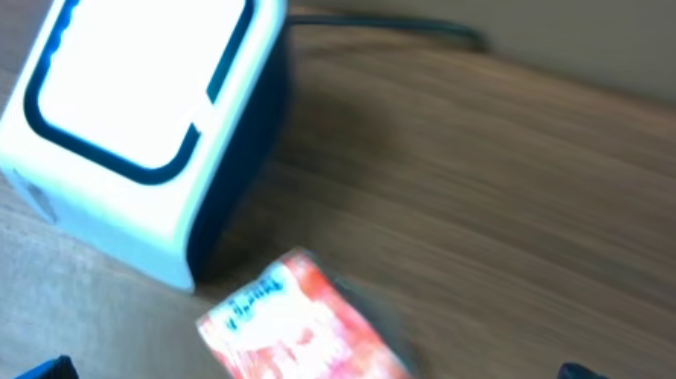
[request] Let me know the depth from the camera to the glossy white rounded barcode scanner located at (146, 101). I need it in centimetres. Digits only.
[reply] 17.1
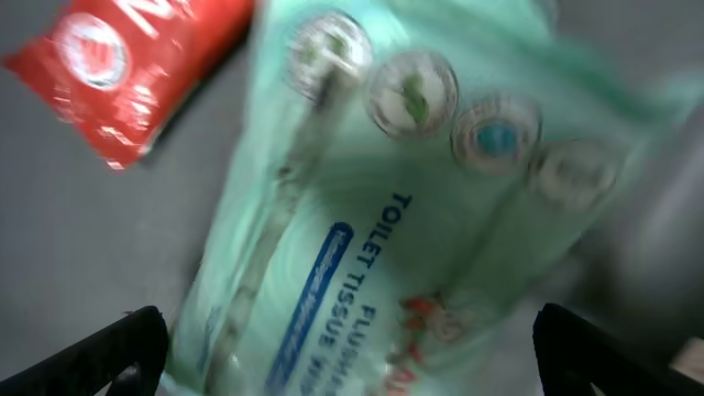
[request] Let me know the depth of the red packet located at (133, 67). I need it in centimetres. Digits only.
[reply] 7.8
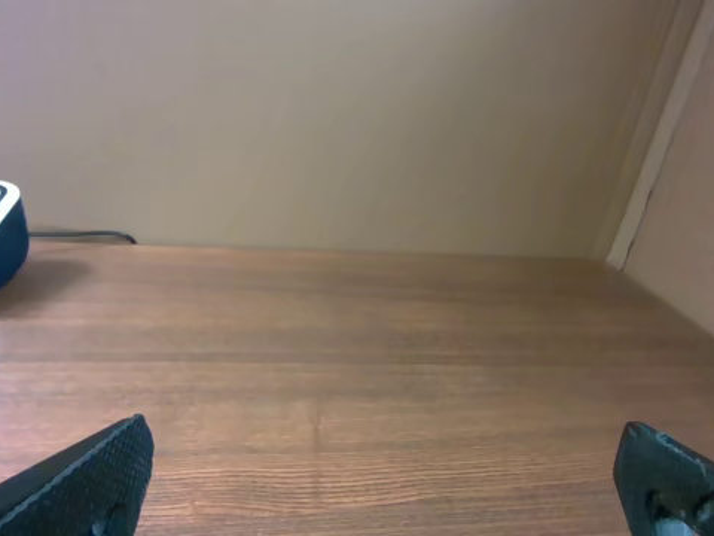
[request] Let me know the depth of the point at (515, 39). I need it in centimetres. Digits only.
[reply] 56.3
